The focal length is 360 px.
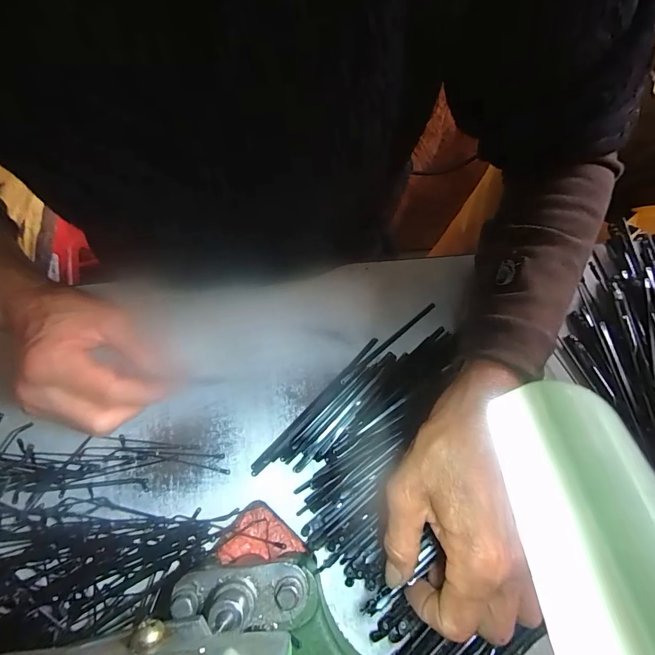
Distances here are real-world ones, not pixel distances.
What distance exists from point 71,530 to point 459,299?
0.333 meters

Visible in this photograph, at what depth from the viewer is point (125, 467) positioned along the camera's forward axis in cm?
26.3

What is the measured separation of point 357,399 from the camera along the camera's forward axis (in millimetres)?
271

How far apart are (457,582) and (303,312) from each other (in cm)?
20.0

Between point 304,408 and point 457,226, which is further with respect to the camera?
point 457,226

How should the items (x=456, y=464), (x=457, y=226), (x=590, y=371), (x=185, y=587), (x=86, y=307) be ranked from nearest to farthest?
1. (x=456, y=464)
2. (x=185, y=587)
3. (x=86, y=307)
4. (x=590, y=371)
5. (x=457, y=226)

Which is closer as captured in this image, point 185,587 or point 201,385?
point 185,587

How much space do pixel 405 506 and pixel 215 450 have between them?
0.476 feet

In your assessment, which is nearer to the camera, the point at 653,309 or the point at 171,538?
the point at 171,538

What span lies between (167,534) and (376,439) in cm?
16.0

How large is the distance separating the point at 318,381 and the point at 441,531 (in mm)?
131

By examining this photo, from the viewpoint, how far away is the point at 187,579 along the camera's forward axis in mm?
211

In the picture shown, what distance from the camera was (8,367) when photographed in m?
0.285

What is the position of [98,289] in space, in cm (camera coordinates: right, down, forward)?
(-16.2, -2.7, 25.3)

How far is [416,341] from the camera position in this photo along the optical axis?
287 millimetres

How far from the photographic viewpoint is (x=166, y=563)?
242 mm

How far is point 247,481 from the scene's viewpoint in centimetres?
25.9

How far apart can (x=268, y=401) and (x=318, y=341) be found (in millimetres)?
62

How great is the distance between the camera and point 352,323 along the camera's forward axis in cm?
29.4

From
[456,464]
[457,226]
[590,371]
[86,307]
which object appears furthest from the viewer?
[457,226]

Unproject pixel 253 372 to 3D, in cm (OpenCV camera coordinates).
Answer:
(-5.9, 3.6, 28.4)

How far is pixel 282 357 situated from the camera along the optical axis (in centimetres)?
28.7

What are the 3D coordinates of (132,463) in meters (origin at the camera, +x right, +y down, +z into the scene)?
(-0.145, 0.100, 0.264)
